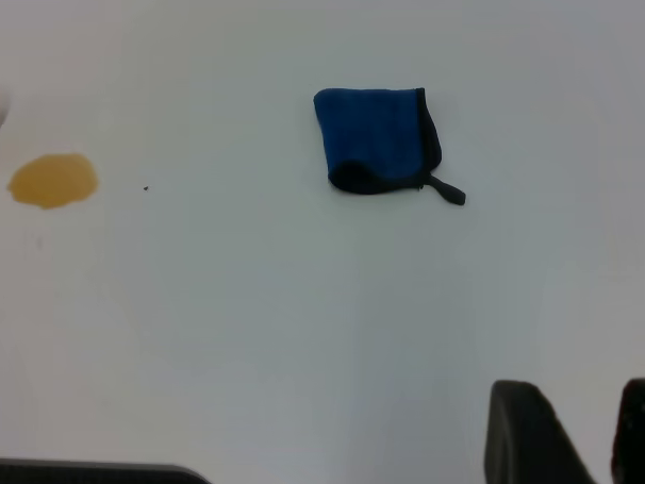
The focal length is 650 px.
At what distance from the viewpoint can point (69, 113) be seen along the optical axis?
642 millimetres

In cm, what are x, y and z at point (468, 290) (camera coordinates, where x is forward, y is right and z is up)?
(53.8, 12.1, -4.1)

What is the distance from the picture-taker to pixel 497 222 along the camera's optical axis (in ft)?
1.888

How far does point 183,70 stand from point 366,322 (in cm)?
33.8

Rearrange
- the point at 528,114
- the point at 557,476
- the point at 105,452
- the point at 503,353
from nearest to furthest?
the point at 557,476
the point at 105,452
the point at 503,353
the point at 528,114

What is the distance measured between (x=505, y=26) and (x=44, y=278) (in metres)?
0.534

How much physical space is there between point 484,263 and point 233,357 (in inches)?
8.86

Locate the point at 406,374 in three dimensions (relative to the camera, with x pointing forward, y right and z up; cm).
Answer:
(49.9, 6.4, -10.3)

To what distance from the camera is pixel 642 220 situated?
0.578m

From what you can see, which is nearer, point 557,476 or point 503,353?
point 557,476

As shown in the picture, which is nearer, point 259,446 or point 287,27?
point 259,446

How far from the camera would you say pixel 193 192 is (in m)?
0.591

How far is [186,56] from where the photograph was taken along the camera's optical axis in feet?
2.249

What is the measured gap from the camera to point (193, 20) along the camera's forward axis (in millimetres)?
716

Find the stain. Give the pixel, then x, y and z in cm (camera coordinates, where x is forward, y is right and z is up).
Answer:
(52, 181), at (59.7, -24.7, 5.6)

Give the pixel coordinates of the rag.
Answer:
(374, 137)

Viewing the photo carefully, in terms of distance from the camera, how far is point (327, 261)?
553 millimetres

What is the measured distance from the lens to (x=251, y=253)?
557mm

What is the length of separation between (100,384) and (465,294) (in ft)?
0.977
